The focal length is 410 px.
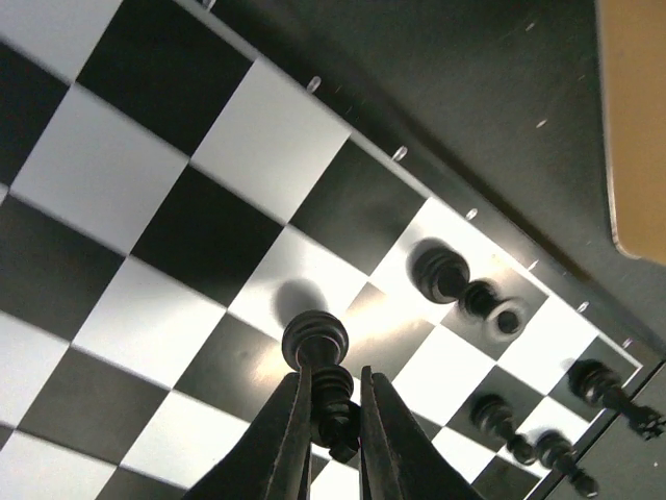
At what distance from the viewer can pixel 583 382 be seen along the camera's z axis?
0.162 m

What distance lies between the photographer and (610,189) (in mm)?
158

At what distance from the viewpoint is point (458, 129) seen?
0.455 feet

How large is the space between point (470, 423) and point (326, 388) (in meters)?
0.089

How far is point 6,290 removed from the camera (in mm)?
108

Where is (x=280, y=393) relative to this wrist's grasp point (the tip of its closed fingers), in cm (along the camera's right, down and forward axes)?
(-1.1, -0.6, -1.7)

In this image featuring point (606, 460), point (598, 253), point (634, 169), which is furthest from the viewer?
point (606, 460)

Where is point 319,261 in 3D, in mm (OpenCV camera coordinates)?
(-4, 3, 124)

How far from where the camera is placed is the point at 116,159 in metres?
0.104

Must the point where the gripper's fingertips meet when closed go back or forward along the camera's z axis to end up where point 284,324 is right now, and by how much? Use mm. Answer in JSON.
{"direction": "forward", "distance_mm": 32}

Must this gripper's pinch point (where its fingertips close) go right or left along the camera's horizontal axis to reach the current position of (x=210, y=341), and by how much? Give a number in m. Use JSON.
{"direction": "left", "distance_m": 0.038}

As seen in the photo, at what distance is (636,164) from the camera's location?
0.469ft

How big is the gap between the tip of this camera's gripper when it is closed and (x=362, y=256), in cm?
4.5

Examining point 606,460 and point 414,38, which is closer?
point 414,38

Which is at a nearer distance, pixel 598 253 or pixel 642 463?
pixel 598 253

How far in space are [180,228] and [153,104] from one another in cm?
3.3

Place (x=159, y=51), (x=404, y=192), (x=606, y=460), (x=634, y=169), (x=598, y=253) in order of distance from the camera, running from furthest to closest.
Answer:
1. (x=606, y=460)
2. (x=598, y=253)
3. (x=634, y=169)
4. (x=404, y=192)
5. (x=159, y=51)

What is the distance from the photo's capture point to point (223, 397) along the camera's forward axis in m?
0.131

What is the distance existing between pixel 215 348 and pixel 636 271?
0.175 m

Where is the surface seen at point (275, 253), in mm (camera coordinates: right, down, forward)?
(-17, 0, 121)

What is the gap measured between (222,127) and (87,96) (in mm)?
32

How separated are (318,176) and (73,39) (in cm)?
6.7

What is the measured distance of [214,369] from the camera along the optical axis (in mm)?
127

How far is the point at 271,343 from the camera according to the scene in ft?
0.422

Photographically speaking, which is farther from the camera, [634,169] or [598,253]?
[598,253]

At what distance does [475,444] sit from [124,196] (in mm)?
154

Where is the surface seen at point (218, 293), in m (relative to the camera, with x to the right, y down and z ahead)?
(-0.034, 0.012, 0.120)
